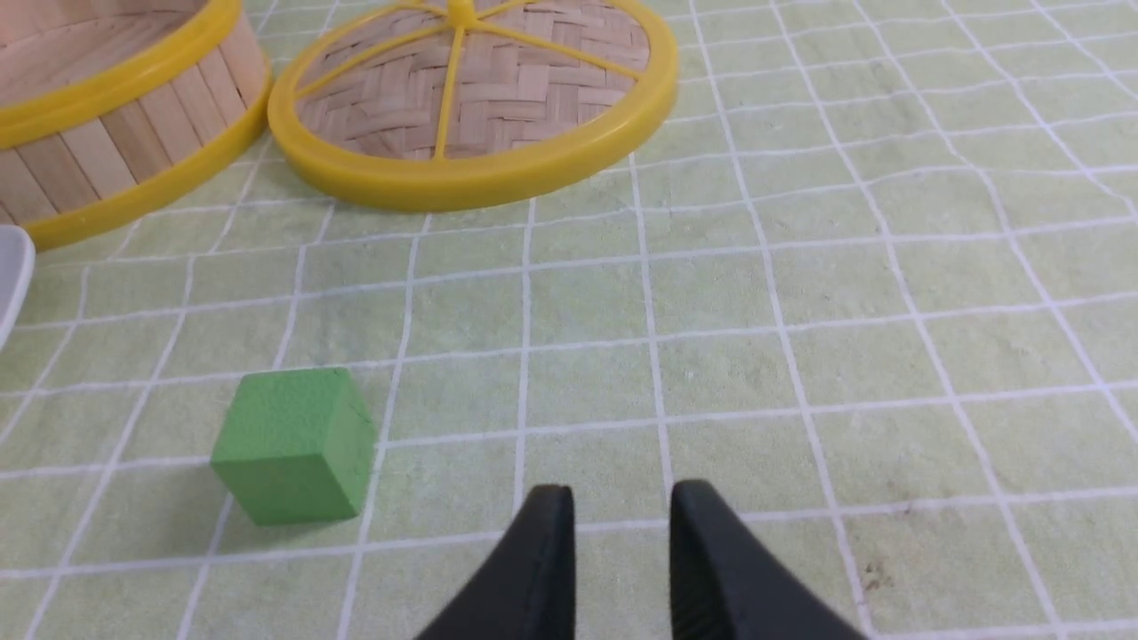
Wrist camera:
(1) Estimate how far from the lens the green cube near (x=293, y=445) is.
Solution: About 23.7 cm from the camera.
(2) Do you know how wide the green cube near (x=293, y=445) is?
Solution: 5.3 cm wide.
